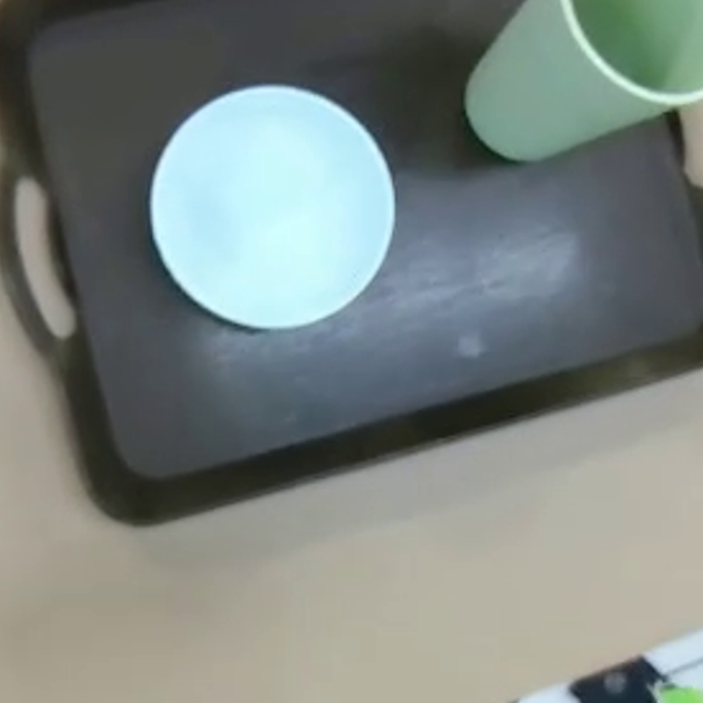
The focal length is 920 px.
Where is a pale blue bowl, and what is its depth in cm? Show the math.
Location: (271, 199)
Endpoints: (151, 208), (393, 208)
Apparent size = 393 − 151 = 242 px
Actual size ≈ 12.4 cm
Depth = focal length × actual size / apparent size = 920 × 12.4 / 242 = 47.1 cm
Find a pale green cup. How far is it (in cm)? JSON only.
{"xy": [594, 72], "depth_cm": 35.6}
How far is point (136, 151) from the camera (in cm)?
46.0
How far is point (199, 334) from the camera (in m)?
0.47
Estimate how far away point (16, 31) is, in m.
0.44
